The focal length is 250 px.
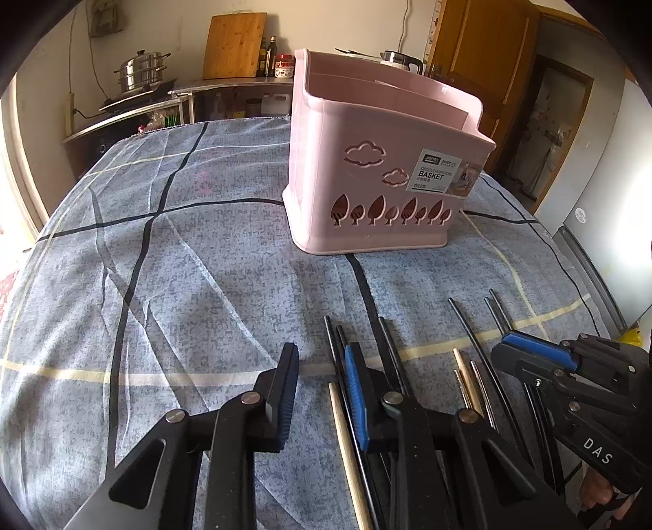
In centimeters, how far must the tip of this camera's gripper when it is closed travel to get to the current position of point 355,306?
4.0

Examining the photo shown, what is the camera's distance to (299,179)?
0.554ft

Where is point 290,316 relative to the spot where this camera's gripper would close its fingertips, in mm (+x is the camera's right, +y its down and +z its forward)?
(-19, -16, 14)

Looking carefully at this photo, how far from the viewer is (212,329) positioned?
13.2 cm

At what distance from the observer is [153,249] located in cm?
16.1

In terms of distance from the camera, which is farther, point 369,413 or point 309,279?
point 309,279

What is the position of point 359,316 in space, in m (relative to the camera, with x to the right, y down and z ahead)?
(0.022, 0.019, 0.153)

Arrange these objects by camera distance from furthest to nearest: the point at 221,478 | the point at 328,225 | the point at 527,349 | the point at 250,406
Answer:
the point at 328,225 > the point at 527,349 > the point at 250,406 > the point at 221,478

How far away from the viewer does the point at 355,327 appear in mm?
148

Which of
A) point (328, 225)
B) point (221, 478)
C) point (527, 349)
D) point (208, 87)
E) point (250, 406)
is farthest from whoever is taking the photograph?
point (208, 87)

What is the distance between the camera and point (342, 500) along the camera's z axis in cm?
8.6

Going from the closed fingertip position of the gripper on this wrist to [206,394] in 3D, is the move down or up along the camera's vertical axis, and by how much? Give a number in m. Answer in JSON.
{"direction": "down", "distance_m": 0.021}

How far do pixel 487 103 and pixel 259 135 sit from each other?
62.06 inches

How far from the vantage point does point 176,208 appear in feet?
0.633

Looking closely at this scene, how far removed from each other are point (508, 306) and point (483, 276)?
37 mm

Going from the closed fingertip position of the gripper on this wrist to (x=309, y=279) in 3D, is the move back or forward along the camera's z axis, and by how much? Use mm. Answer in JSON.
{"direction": "forward", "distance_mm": 33}

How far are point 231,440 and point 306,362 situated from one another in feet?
0.242

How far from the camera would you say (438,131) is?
0.121 meters

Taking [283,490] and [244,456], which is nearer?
[244,456]

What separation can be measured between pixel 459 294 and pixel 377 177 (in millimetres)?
109

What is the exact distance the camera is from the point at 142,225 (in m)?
0.175

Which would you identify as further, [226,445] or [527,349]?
[527,349]

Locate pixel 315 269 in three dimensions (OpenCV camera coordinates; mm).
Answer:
(-5, -11, 171)

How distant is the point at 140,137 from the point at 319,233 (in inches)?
17.71

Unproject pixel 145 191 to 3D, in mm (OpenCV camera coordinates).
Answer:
(-192, -101, 206)

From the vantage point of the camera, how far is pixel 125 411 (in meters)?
0.091

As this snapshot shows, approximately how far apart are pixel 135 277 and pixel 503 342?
25.2 cm
